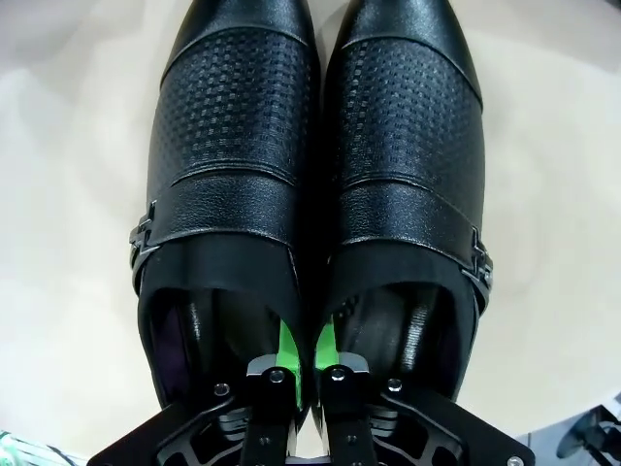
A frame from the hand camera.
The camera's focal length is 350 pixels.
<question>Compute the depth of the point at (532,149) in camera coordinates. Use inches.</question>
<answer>About 8.0 in.</answer>
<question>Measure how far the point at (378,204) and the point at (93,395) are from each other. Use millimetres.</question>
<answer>My estimate is 252 mm.</answer>
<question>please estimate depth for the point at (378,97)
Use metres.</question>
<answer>It's roughly 0.140 m from the lens.</answer>
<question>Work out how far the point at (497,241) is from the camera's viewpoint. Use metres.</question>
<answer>The camera is 0.214 m from the point at (497,241).</answer>
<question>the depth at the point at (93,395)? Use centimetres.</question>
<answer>About 21.7 cm from the camera.</answer>
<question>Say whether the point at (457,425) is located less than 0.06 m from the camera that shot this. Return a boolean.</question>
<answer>False</answer>
